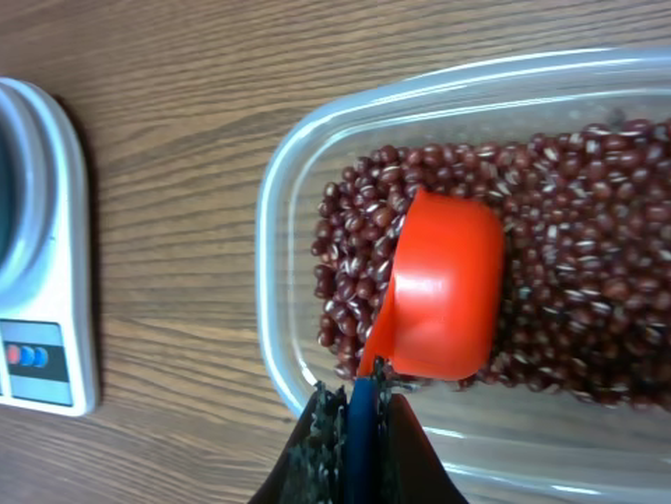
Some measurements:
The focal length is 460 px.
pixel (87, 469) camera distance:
12.5 inches
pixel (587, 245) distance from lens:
5.6 inches
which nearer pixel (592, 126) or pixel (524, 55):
Pixel (592, 126)
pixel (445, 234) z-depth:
5.1 inches
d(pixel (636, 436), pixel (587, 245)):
3.4 inches
